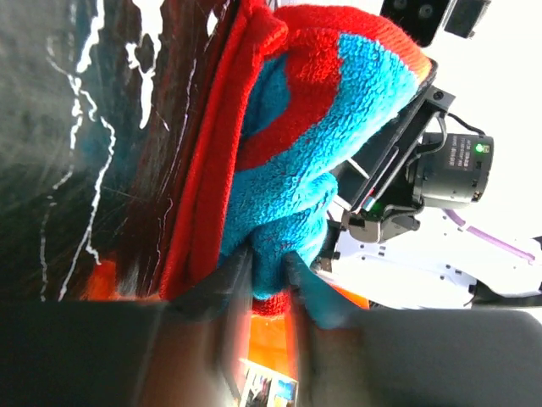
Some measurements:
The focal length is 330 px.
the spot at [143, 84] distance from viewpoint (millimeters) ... 64
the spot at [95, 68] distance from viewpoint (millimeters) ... 49
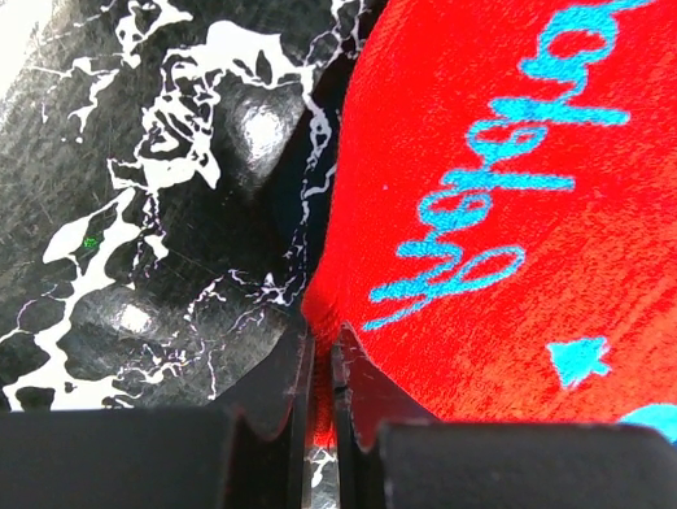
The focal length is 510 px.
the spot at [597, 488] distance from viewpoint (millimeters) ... 32
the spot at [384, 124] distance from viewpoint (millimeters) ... 154
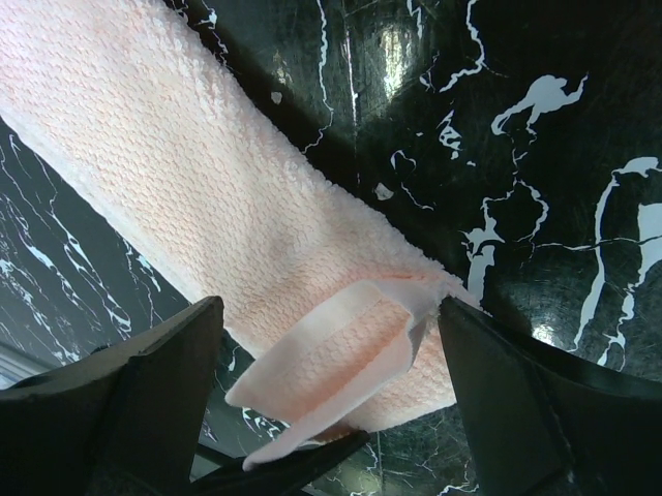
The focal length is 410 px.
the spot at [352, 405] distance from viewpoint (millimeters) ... 163
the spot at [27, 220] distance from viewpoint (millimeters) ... 280
